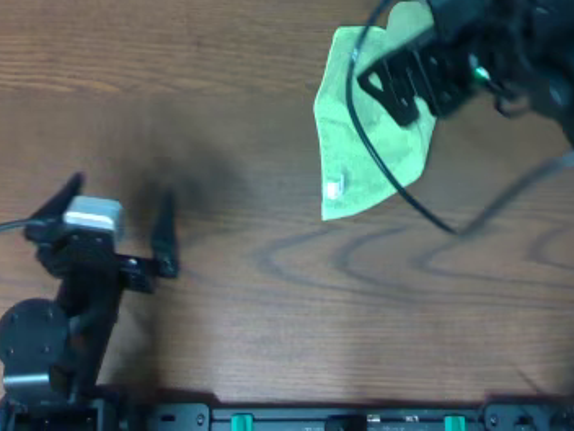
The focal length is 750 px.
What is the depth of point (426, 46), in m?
0.590
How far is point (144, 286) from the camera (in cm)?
70.9
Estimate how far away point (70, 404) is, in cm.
60.8
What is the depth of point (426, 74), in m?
0.592
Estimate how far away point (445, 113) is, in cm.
60.7
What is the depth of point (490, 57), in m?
0.567
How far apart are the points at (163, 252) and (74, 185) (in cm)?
12.2
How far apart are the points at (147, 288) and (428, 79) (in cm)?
33.8
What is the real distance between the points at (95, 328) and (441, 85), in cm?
36.6
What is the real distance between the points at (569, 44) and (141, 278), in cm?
43.7
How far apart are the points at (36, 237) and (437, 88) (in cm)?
39.3
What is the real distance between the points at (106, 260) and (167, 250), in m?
0.054
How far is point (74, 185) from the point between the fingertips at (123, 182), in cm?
4.7
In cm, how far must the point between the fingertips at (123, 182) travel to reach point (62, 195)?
6.0
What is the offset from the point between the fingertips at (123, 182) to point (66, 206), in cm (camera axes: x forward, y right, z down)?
-0.8, -5.5, 2.4
